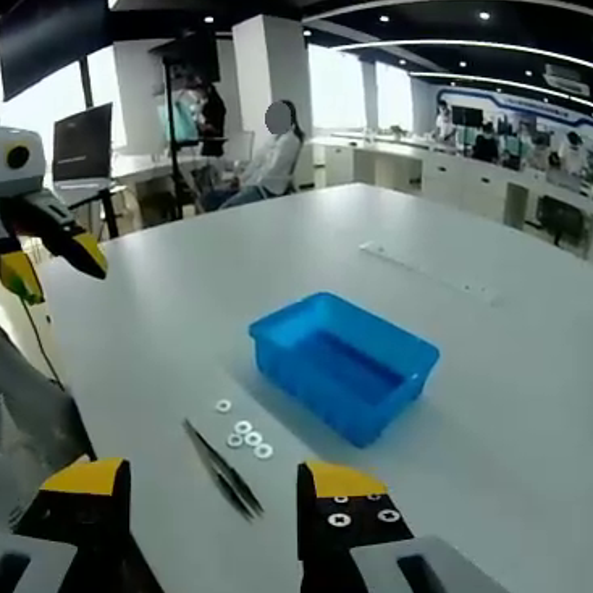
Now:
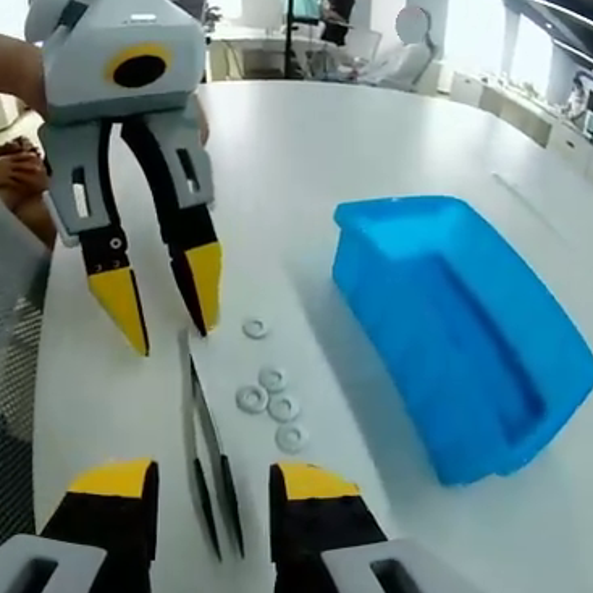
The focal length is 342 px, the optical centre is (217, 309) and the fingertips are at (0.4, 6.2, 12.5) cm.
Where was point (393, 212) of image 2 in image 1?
[284, 317]
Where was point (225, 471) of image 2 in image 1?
[235, 476]
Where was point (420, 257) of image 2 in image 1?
[308, 338]
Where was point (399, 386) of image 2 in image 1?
[315, 411]
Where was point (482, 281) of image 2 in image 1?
[352, 337]
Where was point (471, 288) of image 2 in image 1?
[347, 344]
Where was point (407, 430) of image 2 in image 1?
[327, 430]
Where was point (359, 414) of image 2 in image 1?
[298, 434]
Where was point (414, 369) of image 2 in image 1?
[316, 398]
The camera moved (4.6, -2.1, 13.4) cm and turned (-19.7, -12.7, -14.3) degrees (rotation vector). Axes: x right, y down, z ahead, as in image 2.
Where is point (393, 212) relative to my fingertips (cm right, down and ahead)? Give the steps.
In image 1: (284, 317)
Lens distortion: too large to triangulate
Estimated depth ~ 19.0 cm
Right of the camera ~ 11.1 cm
Down from the camera ~ -6.2 cm
From the fingertips = (right, down, depth) - fingertips = (11.1, -6.2, 19.0) - (0.4, 6.2, 12.5) = (10.7, -12.4, 6.5) cm
If I closed now, would that point be between the fingertips? no
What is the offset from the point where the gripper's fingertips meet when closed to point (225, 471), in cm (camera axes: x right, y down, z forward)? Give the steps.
In image 1: (235, 476)
Lens distortion: too large to triangulate
Estimated depth ~ 13.9 cm
Right of the camera ~ 0.3 cm
Down from the camera ~ 7.1 cm
From the fingertips = (right, down, depth) - fingertips = (0.3, 7.1, 13.9) - (0.4, 6.2, 12.5) = (-0.1, 0.9, 1.4) cm
If I closed now, would that point be between the fingertips? maybe
